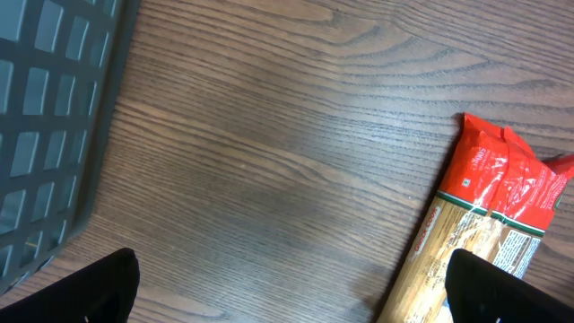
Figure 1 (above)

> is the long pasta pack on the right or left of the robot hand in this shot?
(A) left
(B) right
B
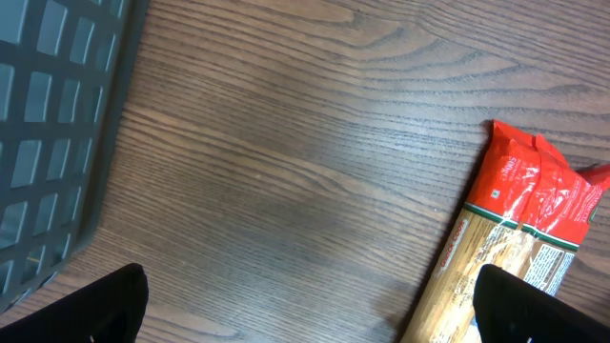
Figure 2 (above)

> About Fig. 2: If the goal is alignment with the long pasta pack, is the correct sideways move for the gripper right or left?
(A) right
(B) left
A
